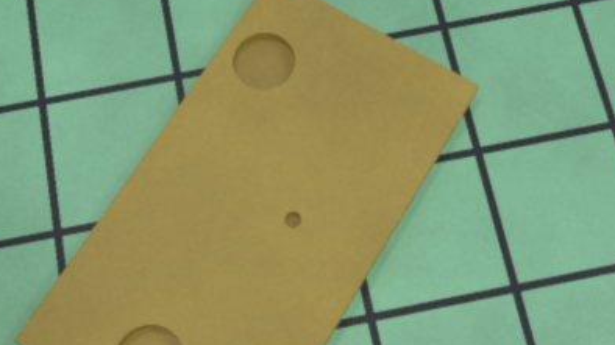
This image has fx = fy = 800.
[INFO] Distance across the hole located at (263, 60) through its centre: 2.2 cm
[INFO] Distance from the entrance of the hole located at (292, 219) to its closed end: 0.3 cm
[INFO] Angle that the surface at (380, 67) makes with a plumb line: 90°
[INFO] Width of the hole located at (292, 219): 0.6 cm
